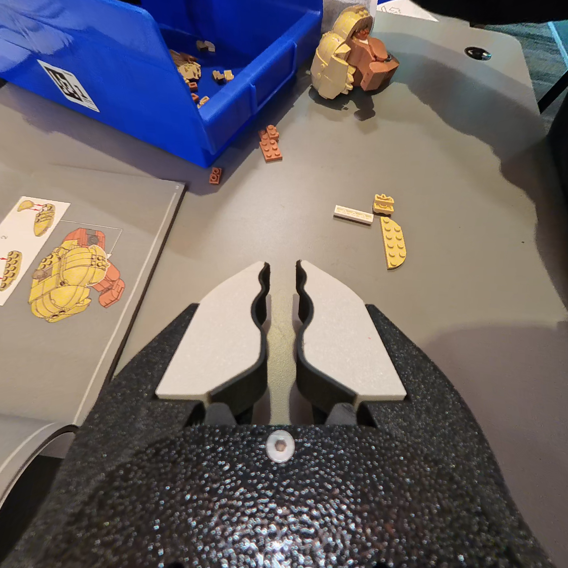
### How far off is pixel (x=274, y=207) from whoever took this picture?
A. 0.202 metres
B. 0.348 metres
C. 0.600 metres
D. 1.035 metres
A

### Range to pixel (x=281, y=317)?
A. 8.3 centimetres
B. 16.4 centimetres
B

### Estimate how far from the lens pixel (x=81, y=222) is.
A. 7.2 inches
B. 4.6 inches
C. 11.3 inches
A

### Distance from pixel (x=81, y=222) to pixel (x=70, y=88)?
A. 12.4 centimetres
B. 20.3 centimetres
A

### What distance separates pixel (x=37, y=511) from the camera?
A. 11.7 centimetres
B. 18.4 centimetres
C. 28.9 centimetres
A

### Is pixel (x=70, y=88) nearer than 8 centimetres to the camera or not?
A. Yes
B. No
B

